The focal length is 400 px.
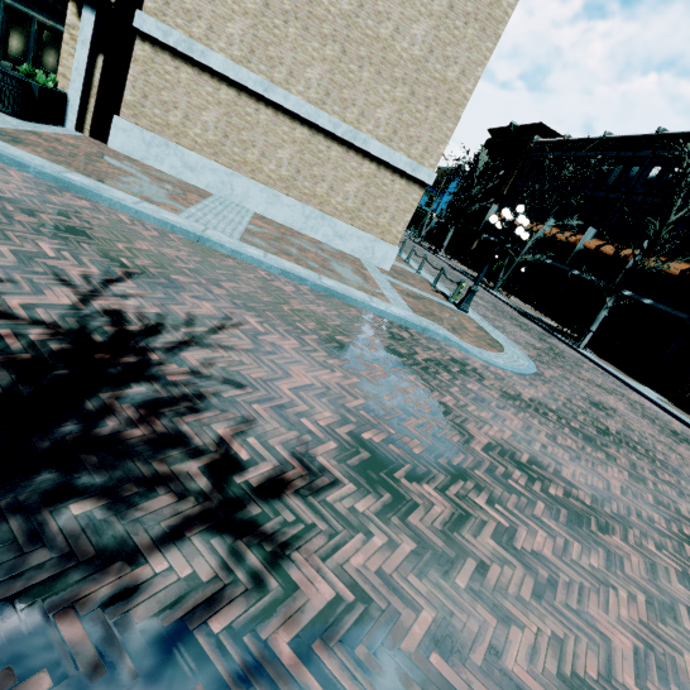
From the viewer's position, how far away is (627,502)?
5558 mm

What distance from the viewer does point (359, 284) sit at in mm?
10102

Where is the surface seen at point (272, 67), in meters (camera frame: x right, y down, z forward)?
(-2.06, -7.88, 11.67)

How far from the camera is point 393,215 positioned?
13.8 metres

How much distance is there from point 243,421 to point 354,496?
1.12 meters

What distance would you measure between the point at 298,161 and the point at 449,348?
26.0 ft

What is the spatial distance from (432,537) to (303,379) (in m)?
2.16

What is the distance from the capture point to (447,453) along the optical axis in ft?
15.0

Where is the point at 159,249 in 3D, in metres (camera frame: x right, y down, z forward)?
(-2.90, -1.49, 6.39)

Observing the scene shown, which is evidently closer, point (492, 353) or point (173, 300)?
point (173, 300)

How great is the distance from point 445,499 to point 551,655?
52.0 inches

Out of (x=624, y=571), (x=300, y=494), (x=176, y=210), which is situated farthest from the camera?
(x=176, y=210)

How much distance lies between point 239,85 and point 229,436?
12000 millimetres

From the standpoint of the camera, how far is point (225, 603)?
2.06 meters

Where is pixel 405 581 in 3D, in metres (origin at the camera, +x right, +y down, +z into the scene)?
(0.40, 1.59, 2.68)

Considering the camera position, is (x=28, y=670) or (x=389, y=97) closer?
(x=28, y=670)

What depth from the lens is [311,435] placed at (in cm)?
371

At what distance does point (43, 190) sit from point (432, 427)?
22.9ft

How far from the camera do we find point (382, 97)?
40.4 feet

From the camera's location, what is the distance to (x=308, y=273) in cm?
871

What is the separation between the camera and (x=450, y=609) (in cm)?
264

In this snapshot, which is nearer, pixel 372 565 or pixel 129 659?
pixel 129 659

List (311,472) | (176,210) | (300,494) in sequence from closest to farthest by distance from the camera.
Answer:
(300,494) < (311,472) < (176,210)
